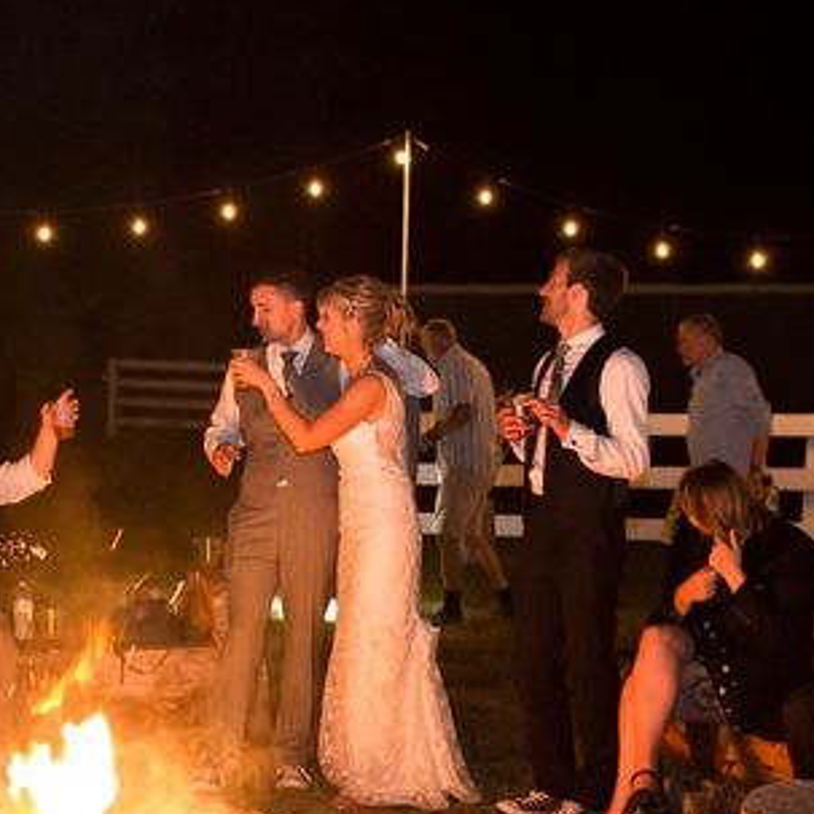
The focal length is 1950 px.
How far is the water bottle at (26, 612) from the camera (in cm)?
864.8
